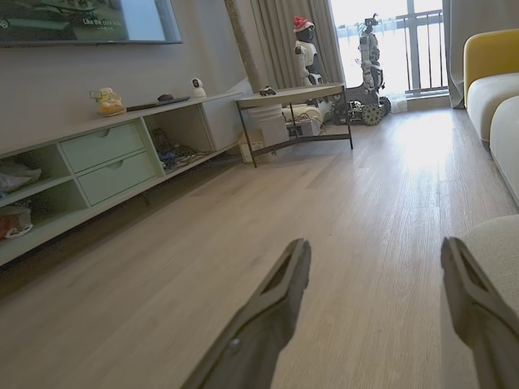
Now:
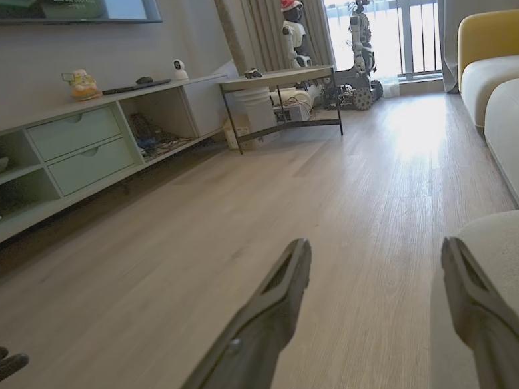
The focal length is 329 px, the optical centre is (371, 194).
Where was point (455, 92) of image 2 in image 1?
[461, 108]
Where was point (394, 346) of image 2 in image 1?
[406, 343]
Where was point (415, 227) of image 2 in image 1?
[424, 235]
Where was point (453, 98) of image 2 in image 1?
[459, 114]
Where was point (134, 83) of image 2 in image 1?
[155, 100]
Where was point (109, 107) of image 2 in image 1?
[134, 123]
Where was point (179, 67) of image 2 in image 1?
[197, 85]
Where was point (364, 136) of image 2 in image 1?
[373, 150]
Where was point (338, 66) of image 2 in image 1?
[347, 83]
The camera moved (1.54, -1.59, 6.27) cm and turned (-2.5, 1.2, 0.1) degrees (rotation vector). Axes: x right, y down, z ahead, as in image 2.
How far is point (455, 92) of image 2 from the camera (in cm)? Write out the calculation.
In image 1: (461, 108)
Lens distortion: small
With the camera's turn undone = (461, 108) rotated by (2.5, -1.2, -0.1) degrees = (455, 93)
Shift in y = 93 - 92 = 1 px, too small to triangulate
Estimated depth ≈ 326.8 cm
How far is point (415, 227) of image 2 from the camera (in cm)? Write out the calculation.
In image 1: (424, 235)
Lens distortion: small
With the camera's turn undone = (424, 235) rotated by (2.5, -1.2, -0.1) degrees = (417, 220)
Shift in y = 220 - 227 = -7 px, too small to triangulate
Estimated depth ≈ 111.3 cm
